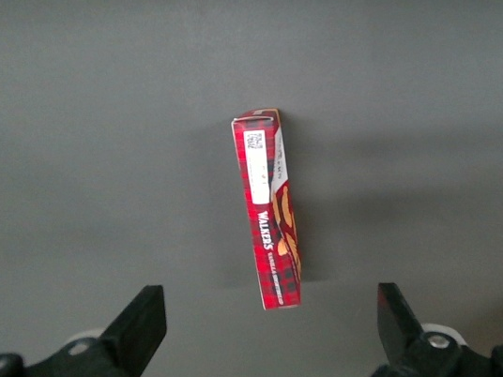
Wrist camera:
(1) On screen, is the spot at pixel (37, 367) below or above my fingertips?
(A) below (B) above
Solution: (A)
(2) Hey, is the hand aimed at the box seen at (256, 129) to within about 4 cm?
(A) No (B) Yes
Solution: (A)
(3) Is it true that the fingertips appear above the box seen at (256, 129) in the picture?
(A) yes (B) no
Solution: (B)
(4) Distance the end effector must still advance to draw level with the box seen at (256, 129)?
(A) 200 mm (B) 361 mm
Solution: (A)
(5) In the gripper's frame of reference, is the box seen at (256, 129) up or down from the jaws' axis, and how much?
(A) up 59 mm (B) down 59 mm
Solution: (A)
